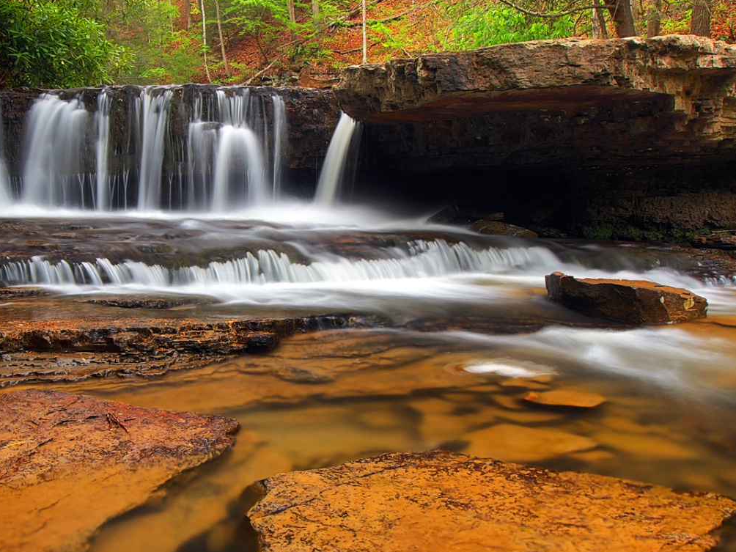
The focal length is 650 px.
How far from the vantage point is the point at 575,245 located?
413 inches

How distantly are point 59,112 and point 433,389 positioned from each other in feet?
34.6

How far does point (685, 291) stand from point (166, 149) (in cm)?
902

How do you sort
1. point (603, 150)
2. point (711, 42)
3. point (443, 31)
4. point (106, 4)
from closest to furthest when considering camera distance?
point (711, 42) → point (603, 150) → point (443, 31) → point (106, 4)

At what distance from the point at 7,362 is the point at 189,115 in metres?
9.34

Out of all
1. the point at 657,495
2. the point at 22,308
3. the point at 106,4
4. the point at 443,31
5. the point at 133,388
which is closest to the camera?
the point at 657,495

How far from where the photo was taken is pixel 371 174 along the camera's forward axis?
41.3ft

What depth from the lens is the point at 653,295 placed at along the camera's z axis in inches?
230

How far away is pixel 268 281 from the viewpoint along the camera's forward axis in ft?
24.1

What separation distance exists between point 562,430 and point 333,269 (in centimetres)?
489

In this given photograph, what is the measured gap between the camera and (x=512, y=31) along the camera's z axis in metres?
13.3

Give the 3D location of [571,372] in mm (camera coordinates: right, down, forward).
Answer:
(1234, 610, 4260)

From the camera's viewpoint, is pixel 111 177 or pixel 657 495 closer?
pixel 657 495

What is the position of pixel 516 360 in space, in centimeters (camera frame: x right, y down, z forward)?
(95, 57, 445)

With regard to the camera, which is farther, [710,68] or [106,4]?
[106,4]

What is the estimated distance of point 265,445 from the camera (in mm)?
2773

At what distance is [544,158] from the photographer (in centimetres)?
1073

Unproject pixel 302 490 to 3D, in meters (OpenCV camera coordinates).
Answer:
(-0.24, 0.77, 2.27)

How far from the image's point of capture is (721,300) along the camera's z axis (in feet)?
25.2

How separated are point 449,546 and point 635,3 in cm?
1887

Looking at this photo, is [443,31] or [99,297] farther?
[443,31]

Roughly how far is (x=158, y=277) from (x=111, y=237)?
4.63 feet

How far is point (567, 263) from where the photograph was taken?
9.62 meters
